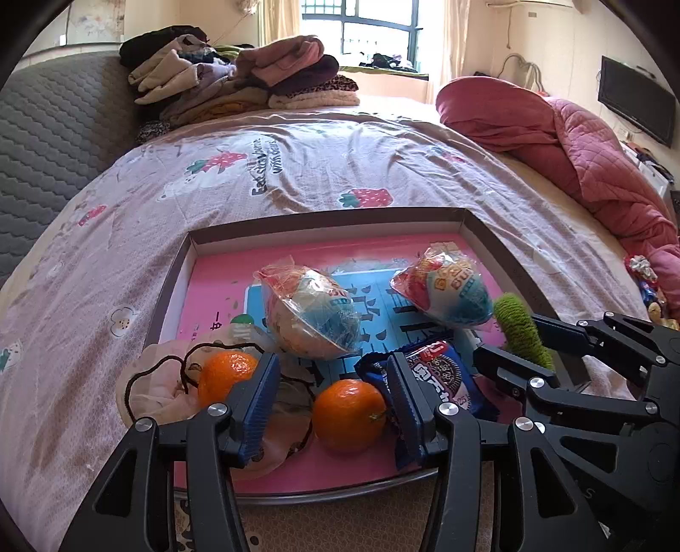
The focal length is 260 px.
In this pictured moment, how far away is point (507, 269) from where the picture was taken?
212mm

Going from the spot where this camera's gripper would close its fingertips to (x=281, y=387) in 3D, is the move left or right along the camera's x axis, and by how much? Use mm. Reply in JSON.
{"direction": "left", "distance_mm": 30}

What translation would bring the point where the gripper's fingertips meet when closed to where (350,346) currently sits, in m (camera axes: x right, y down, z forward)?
(0.008, -0.005, 0.011)

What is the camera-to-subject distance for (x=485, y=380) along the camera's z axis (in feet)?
0.501

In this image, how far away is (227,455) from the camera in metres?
0.061

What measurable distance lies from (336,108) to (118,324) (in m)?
0.997

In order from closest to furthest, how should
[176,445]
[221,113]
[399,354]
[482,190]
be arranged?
[176,445] < [399,354] < [482,190] < [221,113]

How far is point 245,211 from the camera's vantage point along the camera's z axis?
29.5 centimetres

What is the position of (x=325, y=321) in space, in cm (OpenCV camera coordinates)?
(-0.6, 1.6, 13.8)

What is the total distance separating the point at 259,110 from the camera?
0.863m

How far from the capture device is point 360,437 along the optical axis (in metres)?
0.112

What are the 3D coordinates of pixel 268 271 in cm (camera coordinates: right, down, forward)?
(-4.3, -1.2, 16.3)

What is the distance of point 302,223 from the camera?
0.810ft

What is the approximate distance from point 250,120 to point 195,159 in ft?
0.922

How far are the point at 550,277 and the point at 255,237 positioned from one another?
0.331 metres

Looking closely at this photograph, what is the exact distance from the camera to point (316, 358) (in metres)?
0.143

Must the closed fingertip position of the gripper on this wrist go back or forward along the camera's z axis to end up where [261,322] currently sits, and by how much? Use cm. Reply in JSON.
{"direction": "forward", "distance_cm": 6.0}

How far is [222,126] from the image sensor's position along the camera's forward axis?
23.22 inches

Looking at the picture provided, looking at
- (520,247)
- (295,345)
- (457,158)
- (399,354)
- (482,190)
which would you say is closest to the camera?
(399,354)

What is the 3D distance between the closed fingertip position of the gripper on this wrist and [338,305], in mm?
30

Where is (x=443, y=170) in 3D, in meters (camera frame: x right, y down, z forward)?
(0.189, -0.213, 0.401)

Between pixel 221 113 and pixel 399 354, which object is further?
pixel 221 113

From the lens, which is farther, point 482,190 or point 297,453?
point 482,190

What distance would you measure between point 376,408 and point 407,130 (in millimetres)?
643

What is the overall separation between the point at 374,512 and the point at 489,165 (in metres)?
0.578

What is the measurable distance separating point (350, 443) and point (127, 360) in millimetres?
181

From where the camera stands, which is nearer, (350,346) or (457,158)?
(350,346)
